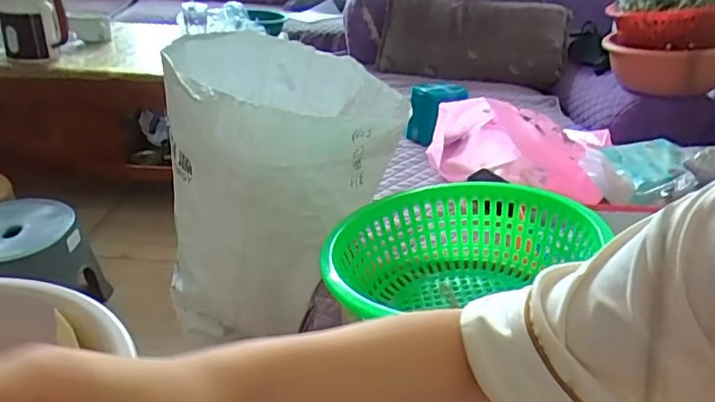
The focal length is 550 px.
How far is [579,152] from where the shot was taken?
115.6 centimetres

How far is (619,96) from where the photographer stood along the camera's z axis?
56.52 inches

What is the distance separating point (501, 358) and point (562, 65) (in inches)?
59.78

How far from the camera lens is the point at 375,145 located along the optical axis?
851mm

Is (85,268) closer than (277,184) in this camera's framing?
No

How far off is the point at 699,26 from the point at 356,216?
0.994 meters

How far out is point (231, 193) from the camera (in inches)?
30.94

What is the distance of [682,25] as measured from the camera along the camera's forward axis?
1.212m

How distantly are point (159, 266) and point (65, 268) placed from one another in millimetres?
325

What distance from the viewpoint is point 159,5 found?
8.426ft

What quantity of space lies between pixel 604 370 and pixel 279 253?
628 millimetres

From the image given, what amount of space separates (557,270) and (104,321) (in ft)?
1.170

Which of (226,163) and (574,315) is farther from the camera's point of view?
(226,163)

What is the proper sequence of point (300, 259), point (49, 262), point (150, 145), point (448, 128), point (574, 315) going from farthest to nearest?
point (150, 145) → point (49, 262) → point (448, 128) → point (300, 259) → point (574, 315)

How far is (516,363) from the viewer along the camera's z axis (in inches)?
12.63

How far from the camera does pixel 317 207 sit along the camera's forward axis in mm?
823

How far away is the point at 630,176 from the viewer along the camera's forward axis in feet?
3.272

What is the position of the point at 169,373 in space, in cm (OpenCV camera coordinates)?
(-7.4, 6.8, 21.6)

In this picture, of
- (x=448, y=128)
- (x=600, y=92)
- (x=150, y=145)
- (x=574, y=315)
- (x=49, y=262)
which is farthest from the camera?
(x=150, y=145)

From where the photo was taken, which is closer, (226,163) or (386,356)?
(386,356)

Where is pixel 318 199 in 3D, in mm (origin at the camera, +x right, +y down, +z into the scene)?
(-58, -2, 825)

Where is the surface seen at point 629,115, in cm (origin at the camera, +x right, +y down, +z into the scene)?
(69.7, -21.8, 140.3)

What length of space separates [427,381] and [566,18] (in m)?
1.592
